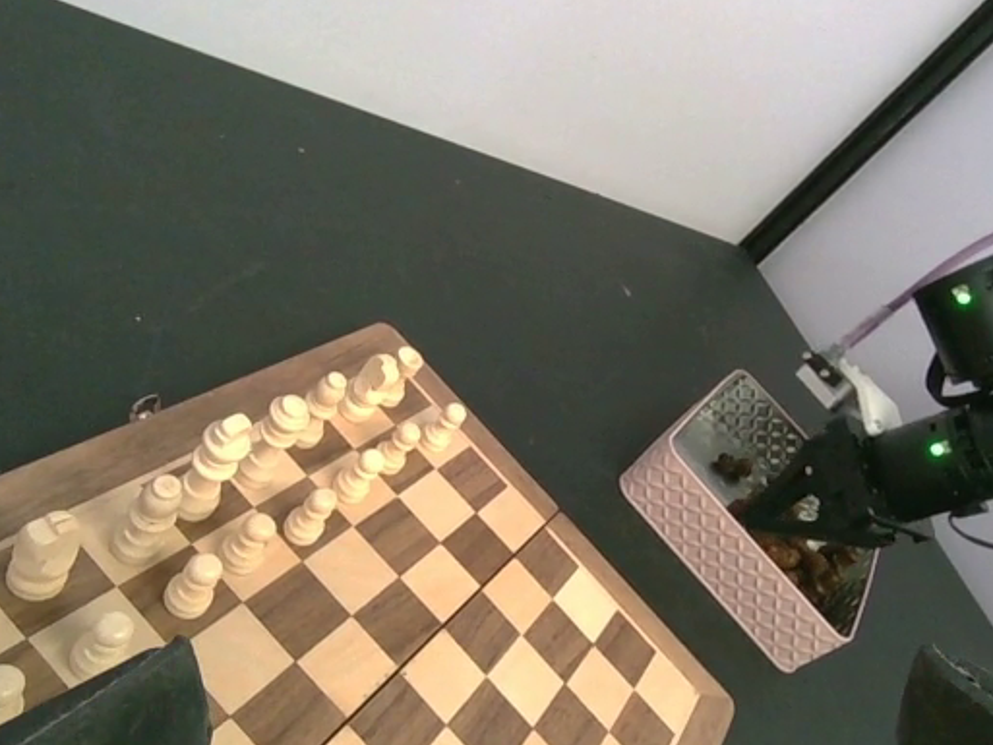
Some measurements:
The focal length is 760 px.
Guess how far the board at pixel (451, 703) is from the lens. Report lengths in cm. About 30.7 centimeters
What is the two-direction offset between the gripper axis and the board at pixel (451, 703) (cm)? 4.3 centimeters to the left / 16.0 centimeters down
